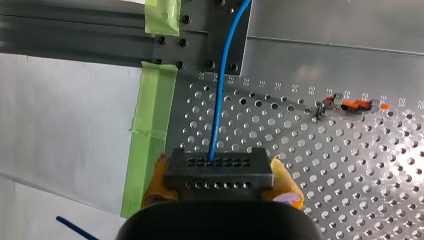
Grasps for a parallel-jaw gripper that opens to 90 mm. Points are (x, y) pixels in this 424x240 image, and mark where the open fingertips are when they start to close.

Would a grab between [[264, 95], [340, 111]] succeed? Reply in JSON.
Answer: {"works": false, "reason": "finger_hits_object"}

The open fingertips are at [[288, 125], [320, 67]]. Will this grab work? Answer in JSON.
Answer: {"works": false, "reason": "slips"}

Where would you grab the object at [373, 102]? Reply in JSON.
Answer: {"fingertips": [[345, 124], [355, 86]]}

